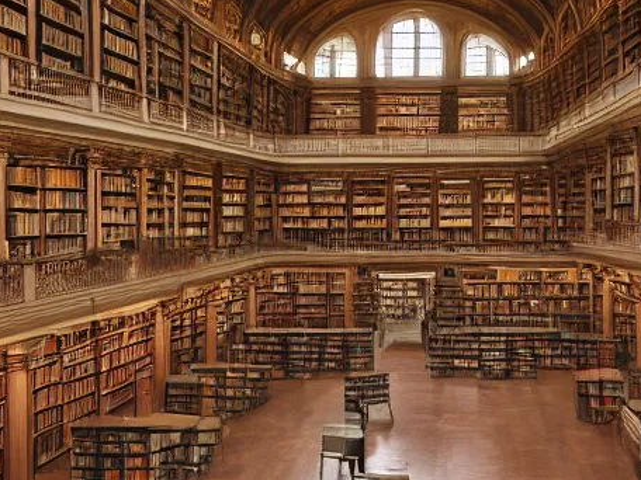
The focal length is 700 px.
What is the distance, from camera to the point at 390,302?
17551mm

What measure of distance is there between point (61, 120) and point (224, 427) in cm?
414

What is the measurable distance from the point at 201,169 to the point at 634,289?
7503mm

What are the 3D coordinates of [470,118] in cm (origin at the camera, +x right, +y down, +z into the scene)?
(383, -310, 1766)

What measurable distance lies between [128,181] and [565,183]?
900 centimetres

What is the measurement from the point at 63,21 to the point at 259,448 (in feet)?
19.0

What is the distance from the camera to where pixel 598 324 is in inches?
498

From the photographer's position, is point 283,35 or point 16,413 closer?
point 16,413

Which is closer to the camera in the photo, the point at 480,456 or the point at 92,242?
the point at 480,456

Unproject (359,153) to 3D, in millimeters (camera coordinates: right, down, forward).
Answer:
(847, -1875, 15137)

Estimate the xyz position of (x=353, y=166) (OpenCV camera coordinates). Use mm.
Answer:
(732, -1614, 15270)

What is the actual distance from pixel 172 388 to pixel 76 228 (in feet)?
7.91

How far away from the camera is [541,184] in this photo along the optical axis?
50.1ft

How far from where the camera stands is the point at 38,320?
664 centimetres

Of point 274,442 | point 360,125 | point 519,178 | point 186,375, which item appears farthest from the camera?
point 360,125

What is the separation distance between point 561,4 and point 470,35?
353 centimetres

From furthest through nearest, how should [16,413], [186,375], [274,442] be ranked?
[186,375] > [274,442] > [16,413]

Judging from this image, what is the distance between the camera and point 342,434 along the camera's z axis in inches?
283

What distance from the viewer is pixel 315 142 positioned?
15.3 metres

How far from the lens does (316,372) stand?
38.6 feet

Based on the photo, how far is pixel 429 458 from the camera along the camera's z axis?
24.7ft

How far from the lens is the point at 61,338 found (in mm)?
8123

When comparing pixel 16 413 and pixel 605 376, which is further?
pixel 605 376
